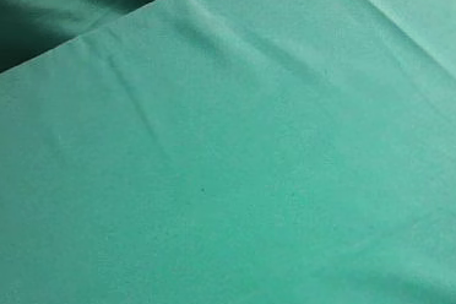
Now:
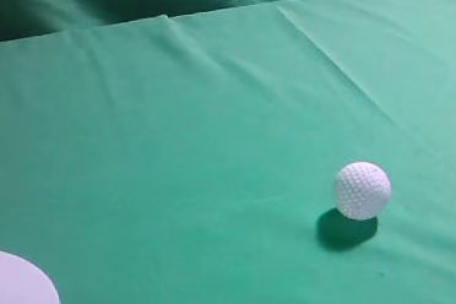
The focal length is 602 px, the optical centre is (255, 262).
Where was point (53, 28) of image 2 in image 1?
[64, 36]
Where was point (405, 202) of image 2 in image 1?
out of view
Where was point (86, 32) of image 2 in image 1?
[100, 33]
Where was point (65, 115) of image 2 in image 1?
[108, 163]
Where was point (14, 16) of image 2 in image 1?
[19, 32]
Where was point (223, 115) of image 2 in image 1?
[279, 128]
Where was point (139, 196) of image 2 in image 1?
[213, 266]
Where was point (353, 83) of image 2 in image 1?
[420, 47]
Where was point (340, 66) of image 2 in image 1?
[398, 23]
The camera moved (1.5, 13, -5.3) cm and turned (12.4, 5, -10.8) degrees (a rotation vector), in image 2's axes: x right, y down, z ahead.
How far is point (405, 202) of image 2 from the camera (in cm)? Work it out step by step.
Same point in image 1: out of view, so can't triangulate
Estimated depth ≈ 44.3 cm
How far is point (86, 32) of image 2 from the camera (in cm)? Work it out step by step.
Same point in image 1: (100, 33)
Lens distortion: small
Without the rotation = (100, 33) rotated by (-12.4, -5, 10.8) degrees = (87, 140)
Disparity in y = 140 − 32 = 108 px
Pixels from centre = 140 − 262 = -122 px
Depth = (focal length × move down − pixels from centre × move ahead) / disparity = (602 × 13 − (-122) × (-5.3)) / 108 = (7826 − 646.6) / 108 = 7179.4 / 108 = 66.5 cm
